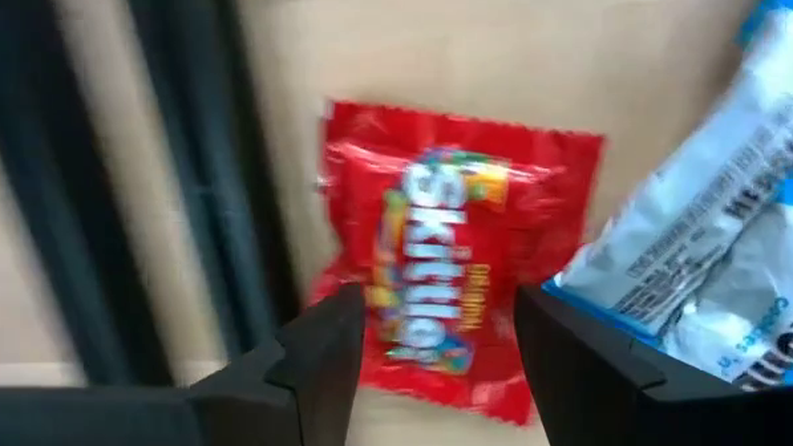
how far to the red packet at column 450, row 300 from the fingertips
0.003 metres
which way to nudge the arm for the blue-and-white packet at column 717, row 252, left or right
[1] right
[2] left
[1]
